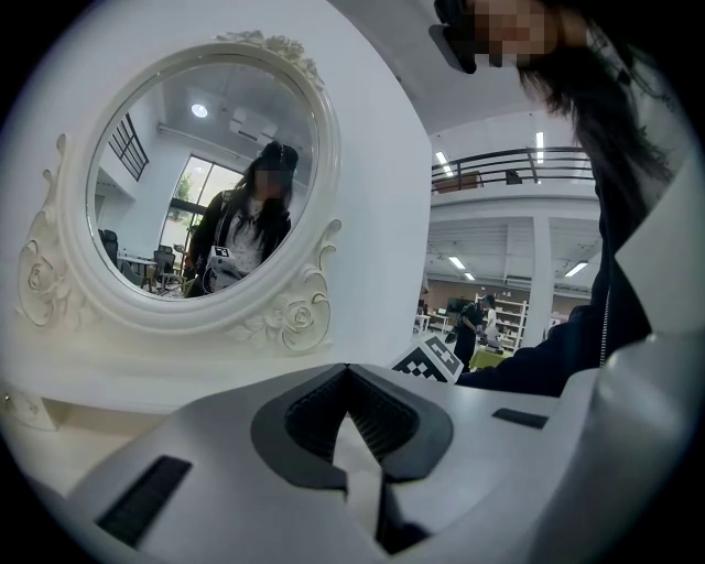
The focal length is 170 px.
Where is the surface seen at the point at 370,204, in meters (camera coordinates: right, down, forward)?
(0.056, -0.219, 0.448)

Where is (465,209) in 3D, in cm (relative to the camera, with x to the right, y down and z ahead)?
(183.0, -113.7, 223.1)

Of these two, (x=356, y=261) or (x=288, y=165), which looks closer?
(x=288, y=165)

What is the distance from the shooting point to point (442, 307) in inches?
198.28

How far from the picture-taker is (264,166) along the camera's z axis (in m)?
0.27

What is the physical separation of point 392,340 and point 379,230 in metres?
0.44

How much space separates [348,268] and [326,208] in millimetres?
153

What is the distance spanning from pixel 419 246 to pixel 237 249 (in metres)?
0.71

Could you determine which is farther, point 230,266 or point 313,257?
point 313,257

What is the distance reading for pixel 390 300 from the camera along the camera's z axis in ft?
1.93

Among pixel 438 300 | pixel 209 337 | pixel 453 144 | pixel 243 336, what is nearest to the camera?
pixel 209 337

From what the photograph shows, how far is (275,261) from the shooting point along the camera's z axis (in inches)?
11.34

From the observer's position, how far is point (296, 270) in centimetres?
31.3

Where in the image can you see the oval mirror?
[198,186]

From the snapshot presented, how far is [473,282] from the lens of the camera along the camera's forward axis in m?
4.65

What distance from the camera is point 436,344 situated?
20.3 centimetres

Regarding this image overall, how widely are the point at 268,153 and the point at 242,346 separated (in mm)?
381

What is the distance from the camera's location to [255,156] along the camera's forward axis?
253mm
